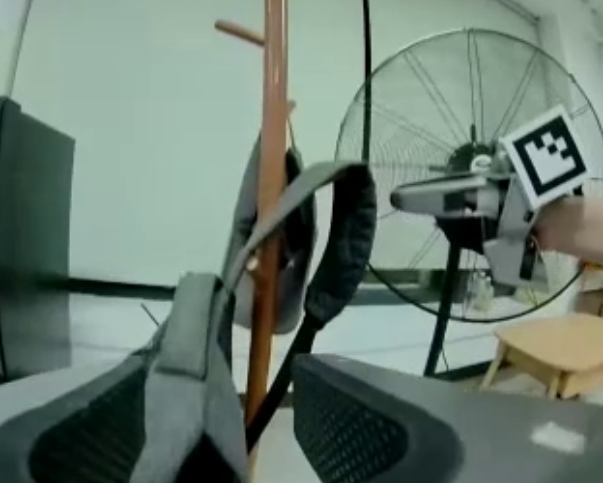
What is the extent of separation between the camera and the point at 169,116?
1077 millimetres

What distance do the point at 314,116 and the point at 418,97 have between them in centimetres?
62.2

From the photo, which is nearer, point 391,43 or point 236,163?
point 236,163

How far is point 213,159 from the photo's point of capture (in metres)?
1.179

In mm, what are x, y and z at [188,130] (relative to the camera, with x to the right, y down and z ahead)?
(-465, -479, 1118)

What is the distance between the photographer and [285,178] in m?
0.376

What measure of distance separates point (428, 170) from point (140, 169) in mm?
1063

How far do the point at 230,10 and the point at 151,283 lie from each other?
1330mm

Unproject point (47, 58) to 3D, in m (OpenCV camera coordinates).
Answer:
(-1.066, -0.818, 0.811)

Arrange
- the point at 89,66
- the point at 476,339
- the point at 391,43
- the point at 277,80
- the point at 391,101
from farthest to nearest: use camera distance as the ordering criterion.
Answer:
the point at 476,339 → the point at 391,43 → the point at 89,66 → the point at 391,101 → the point at 277,80

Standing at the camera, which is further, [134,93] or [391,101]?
[134,93]

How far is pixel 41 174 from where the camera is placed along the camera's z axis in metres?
0.433

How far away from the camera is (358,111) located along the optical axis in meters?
0.796

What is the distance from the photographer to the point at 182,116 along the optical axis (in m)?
1.099

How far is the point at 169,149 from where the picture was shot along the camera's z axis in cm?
110.1

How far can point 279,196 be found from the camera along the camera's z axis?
372 millimetres

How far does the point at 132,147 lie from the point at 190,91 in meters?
0.355
